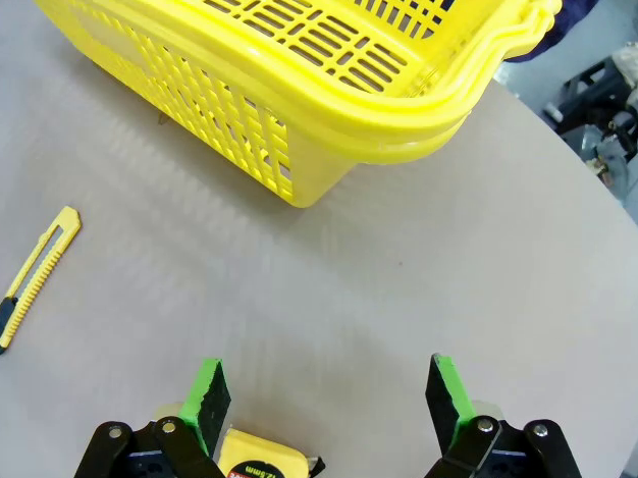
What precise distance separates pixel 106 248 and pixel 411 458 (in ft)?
0.902

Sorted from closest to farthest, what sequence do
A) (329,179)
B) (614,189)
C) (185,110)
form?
(329,179), (185,110), (614,189)

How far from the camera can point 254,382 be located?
236 mm

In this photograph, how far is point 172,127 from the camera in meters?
0.269

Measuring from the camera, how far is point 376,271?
0.265 meters

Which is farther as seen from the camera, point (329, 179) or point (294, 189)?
point (294, 189)

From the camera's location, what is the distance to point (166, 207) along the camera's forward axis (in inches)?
10.04

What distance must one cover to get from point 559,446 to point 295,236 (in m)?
0.215

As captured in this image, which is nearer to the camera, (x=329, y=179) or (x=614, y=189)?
(x=329, y=179)

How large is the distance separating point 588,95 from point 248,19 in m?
1.702

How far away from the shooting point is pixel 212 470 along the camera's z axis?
0.238 ft

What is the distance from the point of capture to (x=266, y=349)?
0.243m

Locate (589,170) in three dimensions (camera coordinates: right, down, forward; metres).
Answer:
(0.292, -0.076, 0.320)

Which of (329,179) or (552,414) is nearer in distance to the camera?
(329,179)

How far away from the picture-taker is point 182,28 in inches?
2.97

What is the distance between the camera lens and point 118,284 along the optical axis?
238 mm

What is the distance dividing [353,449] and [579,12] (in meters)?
0.608

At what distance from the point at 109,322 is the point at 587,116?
1.856 meters

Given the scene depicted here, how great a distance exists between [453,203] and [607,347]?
22.8 centimetres

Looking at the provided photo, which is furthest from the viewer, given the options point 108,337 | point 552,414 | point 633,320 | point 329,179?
point 633,320

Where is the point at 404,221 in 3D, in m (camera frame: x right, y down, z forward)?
(0.065, -0.013, 0.276)

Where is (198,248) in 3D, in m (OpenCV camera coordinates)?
(-0.085, 0.006, 0.252)

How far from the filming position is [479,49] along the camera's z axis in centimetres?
8.0
